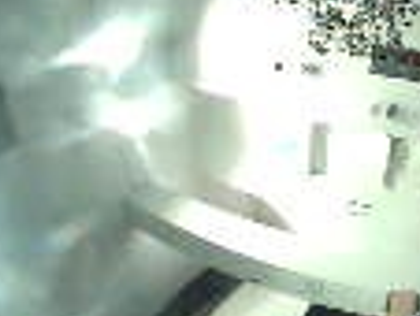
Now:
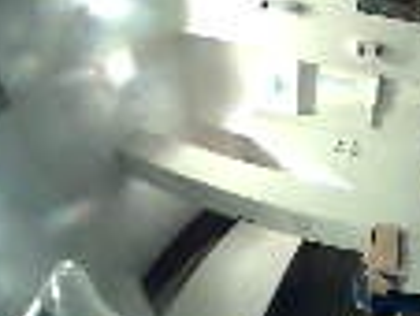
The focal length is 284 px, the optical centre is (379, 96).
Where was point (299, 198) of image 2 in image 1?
[309, 259]
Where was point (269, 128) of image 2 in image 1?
[279, 188]
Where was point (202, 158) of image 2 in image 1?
[209, 214]
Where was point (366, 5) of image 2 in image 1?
[378, 68]
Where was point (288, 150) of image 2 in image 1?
[297, 211]
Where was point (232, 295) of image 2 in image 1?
out of view
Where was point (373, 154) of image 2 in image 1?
[385, 215]
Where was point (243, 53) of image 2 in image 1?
[254, 113]
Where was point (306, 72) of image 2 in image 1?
[318, 133]
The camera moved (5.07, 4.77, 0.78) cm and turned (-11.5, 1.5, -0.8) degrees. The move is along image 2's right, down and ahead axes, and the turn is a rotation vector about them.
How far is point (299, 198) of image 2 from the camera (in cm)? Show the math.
Same point in image 1: (309, 259)
Lens distortion: too large to triangulate
Estimated depth ≈ 314.3 cm
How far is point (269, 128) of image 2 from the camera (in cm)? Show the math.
Same point in image 1: (279, 188)
Lens distortion: too large to triangulate
Estimated depth ≈ 399.7 cm
